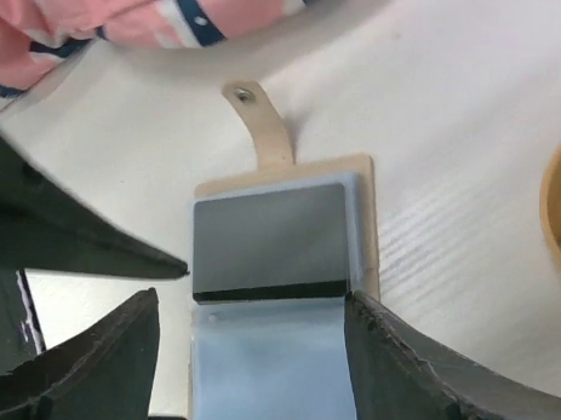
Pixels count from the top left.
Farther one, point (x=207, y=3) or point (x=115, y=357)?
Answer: point (x=207, y=3)
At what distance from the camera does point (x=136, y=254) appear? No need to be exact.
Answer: 19 cm
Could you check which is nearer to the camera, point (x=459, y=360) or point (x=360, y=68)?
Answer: point (x=459, y=360)
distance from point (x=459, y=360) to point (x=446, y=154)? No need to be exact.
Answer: 17 cm
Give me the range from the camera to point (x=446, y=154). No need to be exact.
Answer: 25 cm
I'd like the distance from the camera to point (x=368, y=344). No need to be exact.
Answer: 12 cm
